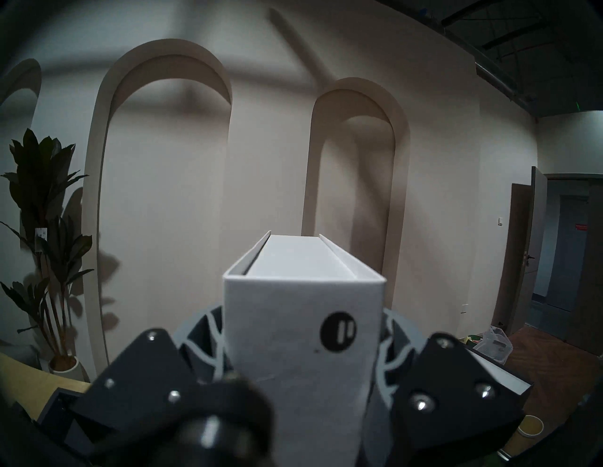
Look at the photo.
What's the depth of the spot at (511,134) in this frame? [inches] It's about 90.7 inches away.
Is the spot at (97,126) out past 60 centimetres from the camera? Yes
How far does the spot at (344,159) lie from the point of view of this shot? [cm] It's about 170.7 centimetres away.
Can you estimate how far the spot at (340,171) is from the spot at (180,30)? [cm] It comes to 140.6 centimetres.
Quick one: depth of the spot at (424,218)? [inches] About 67.9 inches.
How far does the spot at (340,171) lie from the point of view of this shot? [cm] Roughly 170.9 centimetres.
